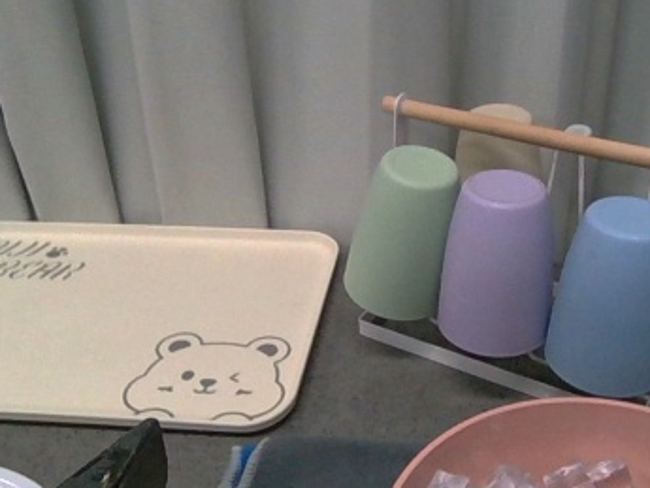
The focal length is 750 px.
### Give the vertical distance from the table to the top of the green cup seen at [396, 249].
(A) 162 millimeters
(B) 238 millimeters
(A) 162 millimeters

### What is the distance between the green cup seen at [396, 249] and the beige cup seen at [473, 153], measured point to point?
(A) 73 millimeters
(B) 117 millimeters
(B) 117 millimeters

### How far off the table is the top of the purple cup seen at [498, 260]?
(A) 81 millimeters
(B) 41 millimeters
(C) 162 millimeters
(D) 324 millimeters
(C) 162 millimeters

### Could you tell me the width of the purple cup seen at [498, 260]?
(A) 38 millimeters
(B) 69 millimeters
(B) 69 millimeters

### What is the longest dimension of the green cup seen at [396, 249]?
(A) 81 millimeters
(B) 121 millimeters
(B) 121 millimeters

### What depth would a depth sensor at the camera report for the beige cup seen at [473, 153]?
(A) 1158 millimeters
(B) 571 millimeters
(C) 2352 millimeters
(B) 571 millimeters

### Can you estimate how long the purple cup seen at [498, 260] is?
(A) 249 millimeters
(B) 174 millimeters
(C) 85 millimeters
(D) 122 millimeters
(D) 122 millimeters

